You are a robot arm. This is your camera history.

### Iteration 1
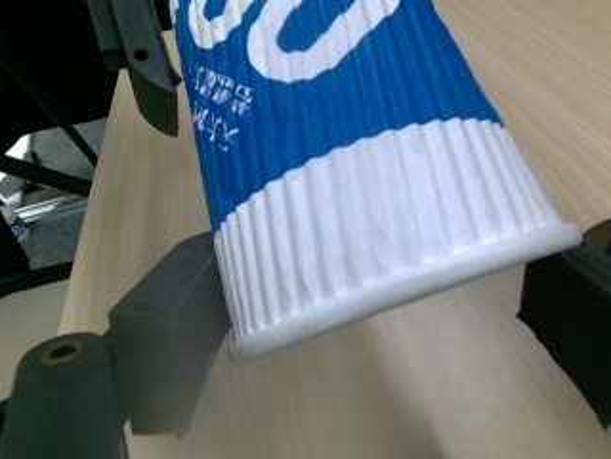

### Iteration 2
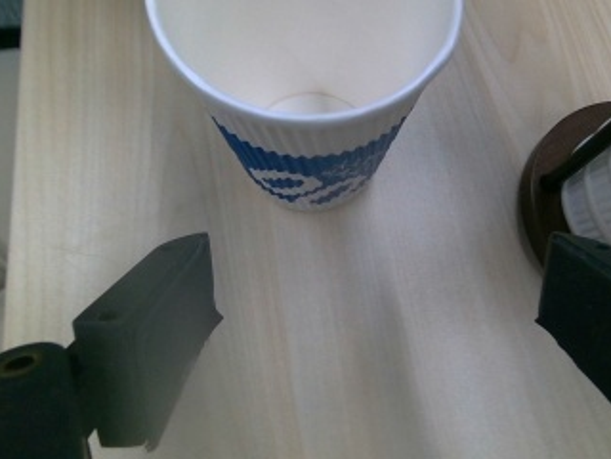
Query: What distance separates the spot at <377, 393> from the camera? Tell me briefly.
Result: Estimated at 0.156 m.
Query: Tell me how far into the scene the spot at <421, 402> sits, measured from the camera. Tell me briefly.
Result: Somewhere near 0.155 m.
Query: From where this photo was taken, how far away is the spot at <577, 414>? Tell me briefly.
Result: That's 0.151 m.
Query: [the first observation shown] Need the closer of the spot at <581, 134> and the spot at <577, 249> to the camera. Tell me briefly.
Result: Looks like the spot at <577, 249>.
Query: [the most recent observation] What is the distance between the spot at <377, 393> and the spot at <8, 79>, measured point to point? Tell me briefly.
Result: I'd say 0.312 m.
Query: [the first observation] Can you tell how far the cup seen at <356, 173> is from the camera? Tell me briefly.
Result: Looks like 0.059 m.
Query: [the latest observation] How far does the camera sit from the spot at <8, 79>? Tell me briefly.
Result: 0.295 m from the camera.
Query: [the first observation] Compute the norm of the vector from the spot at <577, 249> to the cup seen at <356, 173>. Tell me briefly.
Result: Approximately 0.049 m.
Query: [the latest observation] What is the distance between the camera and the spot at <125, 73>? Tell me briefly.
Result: That's 0.202 m.
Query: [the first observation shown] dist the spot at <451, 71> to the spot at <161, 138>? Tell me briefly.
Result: Around 0.282 m.
